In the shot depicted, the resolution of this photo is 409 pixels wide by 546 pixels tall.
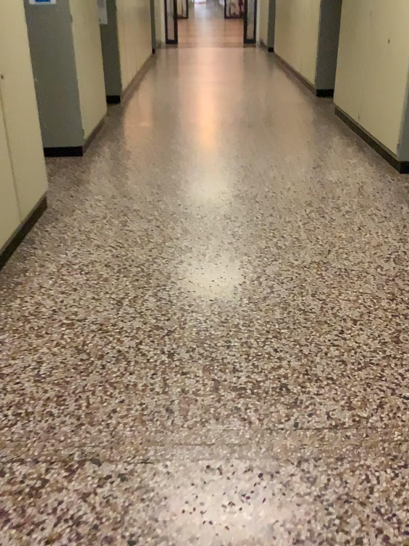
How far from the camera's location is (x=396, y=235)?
11.0 feet

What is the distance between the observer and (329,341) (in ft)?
7.85

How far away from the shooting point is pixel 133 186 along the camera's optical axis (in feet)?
13.6

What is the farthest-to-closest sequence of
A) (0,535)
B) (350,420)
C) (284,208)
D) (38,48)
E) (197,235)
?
(38,48)
(284,208)
(197,235)
(350,420)
(0,535)

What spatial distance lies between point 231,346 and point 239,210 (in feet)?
5.01

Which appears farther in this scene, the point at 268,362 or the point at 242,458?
the point at 268,362

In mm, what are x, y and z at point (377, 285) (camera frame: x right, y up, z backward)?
(865, -61, -2816)

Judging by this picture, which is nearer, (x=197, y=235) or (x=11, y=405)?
(x=11, y=405)

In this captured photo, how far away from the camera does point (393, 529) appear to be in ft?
5.22

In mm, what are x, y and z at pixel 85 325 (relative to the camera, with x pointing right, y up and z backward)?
(-526, -230, -2499)

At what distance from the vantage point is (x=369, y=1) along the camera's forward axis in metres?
4.75

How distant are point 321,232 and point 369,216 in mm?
430

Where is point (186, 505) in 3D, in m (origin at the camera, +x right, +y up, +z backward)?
(-0.05, -0.67, -1.66)

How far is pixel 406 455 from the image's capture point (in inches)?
71.6

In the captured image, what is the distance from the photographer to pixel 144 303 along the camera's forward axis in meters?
2.67

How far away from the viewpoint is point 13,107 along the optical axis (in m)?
3.03

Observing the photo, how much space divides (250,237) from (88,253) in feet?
3.11

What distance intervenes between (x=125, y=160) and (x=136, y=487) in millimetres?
3432

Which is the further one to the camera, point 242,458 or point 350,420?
point 350,420

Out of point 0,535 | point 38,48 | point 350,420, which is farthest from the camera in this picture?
point 38,48

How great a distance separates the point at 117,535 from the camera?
1.57 m

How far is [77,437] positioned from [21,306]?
94cm

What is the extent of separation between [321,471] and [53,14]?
421 centimetres
